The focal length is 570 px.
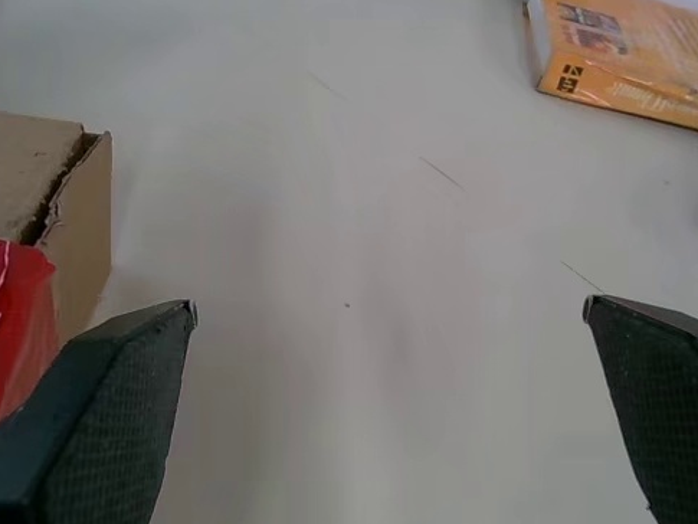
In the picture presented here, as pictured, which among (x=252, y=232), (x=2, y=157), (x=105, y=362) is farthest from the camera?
(x=252, y=232)

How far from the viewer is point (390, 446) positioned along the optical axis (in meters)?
0.176

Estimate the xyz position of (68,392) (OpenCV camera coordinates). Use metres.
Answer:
(-0.032, 0.015, 0.065)

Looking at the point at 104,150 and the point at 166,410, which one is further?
the point at 104,150

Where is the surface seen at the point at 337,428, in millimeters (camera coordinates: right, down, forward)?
(-4, 52, 178)

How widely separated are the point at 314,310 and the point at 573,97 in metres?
0.258

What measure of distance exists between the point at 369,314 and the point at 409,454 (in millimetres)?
57

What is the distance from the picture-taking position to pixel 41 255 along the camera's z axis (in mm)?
142

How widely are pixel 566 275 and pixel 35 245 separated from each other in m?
0.204

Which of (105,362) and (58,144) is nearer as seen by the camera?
(105,362)

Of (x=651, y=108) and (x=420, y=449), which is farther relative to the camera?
(x=651, y=108)

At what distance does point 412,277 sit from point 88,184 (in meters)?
0.123

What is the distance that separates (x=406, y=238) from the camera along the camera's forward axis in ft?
0.812

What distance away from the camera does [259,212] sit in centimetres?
24.3

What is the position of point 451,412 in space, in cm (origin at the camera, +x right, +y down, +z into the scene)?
(3.4, 5.0, 18.8)

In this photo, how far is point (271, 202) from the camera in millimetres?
249

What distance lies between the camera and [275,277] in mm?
219

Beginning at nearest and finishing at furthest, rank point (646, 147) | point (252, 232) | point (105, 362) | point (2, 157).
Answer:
point (105, 362) → point (2, 157) → point (252, 232) → point (646, 147)

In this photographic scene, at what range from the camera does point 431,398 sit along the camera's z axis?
191 millimetres

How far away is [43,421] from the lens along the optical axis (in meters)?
0.061

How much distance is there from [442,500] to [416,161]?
17.4cm

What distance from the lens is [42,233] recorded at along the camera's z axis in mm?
146
